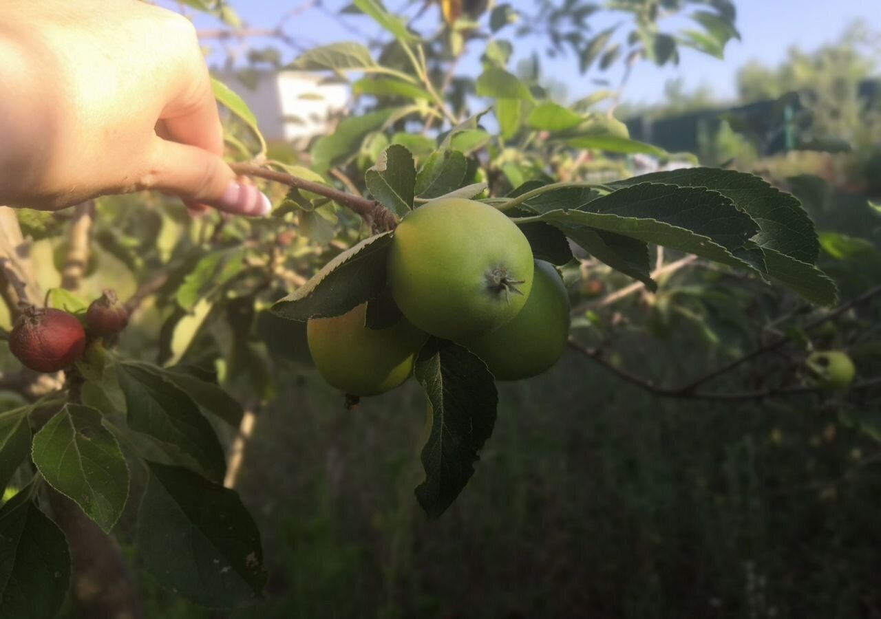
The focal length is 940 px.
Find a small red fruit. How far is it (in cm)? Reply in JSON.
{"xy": [47, 340], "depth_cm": 39.6}
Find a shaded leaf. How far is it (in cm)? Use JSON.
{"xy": [756, 204], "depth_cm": 33.7}
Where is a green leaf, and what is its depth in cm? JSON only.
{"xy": [672, 215], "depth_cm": 32.1}
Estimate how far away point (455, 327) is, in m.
0.31
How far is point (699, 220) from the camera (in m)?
0.32
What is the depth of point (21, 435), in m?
0.40
